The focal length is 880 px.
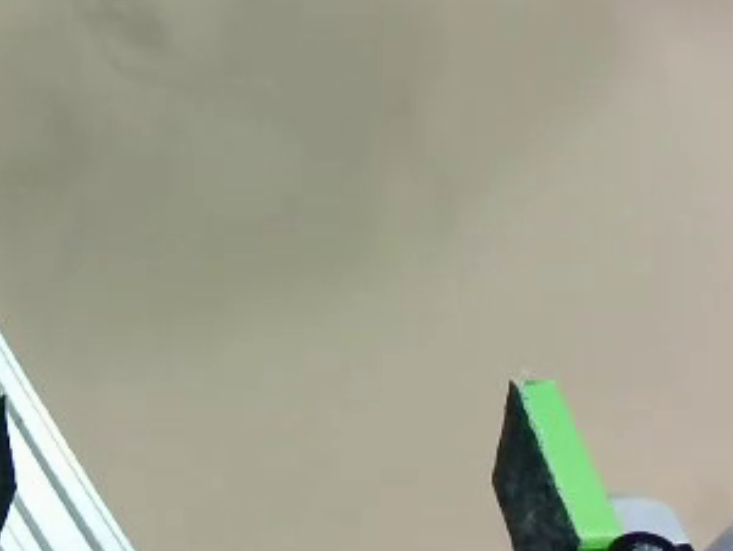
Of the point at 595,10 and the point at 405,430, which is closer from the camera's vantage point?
the point at 405,430

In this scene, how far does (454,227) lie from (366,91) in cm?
9.4

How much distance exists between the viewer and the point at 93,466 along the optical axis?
0.43 metres

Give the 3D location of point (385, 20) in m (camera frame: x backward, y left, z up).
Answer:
(-0.508, -0.014, 0.150)

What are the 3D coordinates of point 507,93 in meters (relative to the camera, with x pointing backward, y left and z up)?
(-0.500, -0.084, 0.103)

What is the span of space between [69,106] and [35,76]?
0.03 metres

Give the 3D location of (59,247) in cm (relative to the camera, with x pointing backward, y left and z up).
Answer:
(-46.1, 16.7, 1.4)

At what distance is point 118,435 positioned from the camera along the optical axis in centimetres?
43.7

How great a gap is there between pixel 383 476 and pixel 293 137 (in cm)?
19.1

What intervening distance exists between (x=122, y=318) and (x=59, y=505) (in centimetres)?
19.5

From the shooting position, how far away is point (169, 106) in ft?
1.59

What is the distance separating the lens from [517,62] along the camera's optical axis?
0.51 metres

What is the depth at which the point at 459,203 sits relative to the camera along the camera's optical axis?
1.577 ft

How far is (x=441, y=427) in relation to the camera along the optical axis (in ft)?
1.47

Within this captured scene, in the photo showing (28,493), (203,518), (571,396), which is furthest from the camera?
(28,493)

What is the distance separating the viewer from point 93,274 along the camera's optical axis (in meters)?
0.46

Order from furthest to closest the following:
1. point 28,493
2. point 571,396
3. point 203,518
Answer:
point 28,493
point 571,396
point 203,518

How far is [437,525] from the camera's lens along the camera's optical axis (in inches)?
17.20

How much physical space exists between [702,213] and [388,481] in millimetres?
234

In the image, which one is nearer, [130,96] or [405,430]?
[405,430]

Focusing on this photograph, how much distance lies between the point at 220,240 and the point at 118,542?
241 mm

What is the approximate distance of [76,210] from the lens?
18.38 inches

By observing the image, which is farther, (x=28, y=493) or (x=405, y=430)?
(x=28, y=493)
